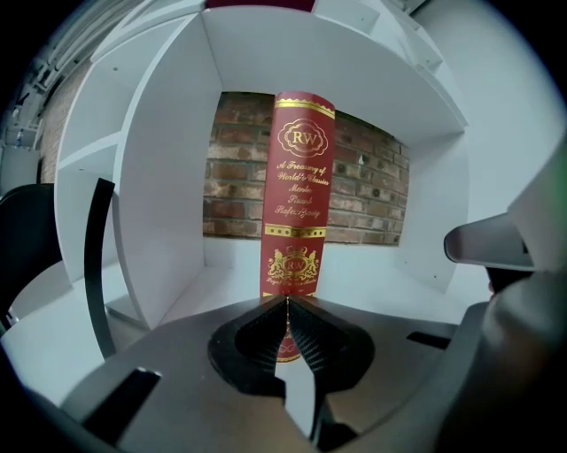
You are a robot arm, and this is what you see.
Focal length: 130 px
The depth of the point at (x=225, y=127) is 34.3 cm.
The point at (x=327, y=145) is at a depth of 10.1 cm.
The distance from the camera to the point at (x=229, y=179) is 37.8 cm.
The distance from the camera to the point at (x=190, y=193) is 23.9 cm.
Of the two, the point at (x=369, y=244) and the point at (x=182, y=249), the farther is the point at (x=369, y=244).
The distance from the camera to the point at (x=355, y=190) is 44.6 cm.
